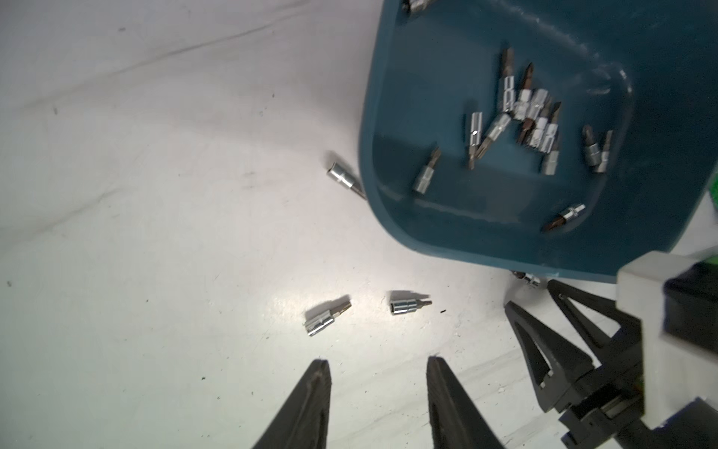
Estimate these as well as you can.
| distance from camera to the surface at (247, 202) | 16 cm. |
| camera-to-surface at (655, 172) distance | 20 cm. |
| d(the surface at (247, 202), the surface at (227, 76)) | 7 cm. |
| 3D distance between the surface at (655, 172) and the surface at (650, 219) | 4 cm. |
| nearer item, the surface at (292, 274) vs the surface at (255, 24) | The surface at (255, 24). |
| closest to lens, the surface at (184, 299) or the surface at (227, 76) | The surface at (227, 76). |
